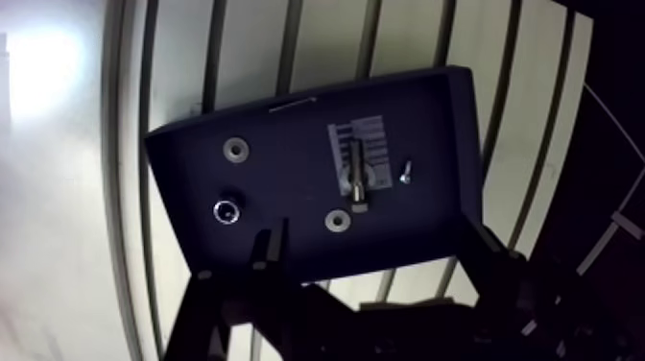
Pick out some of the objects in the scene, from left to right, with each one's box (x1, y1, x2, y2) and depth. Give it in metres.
- dark blue tray: [146, 67, 482, 281], 0.252 m
- metal nut: [213, 200, 241, 226], 0.256 m
- metal washer: [223, 137, 250, 163], 0.245 m
- metal washer: [324, 209, 351, 232], 0.260 m
- metal washer: [339, 163, 376, 194], 0.247 m
- metal bolt: [349, 139, 369, 213], 0.238 m
- small silver screw: [399, 160, 412, 184], 0.240 m

